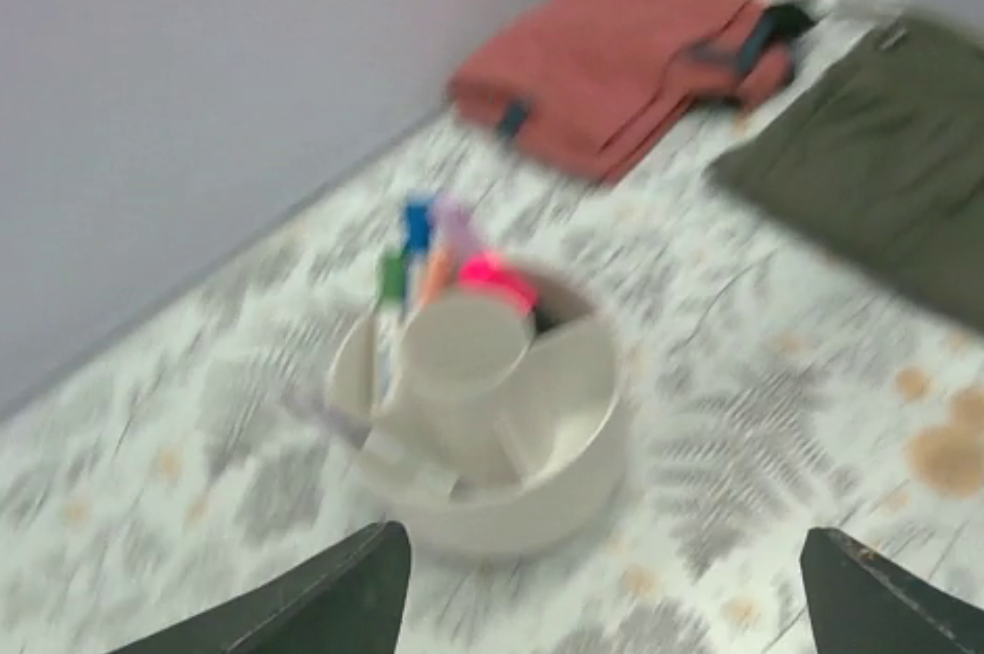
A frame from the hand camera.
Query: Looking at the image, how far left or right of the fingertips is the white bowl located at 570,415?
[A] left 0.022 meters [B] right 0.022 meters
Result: A
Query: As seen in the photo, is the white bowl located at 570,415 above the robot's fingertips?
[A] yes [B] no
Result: A
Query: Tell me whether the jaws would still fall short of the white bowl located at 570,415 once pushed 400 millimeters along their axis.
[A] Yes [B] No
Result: B
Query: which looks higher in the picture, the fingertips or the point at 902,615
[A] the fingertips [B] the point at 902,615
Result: A
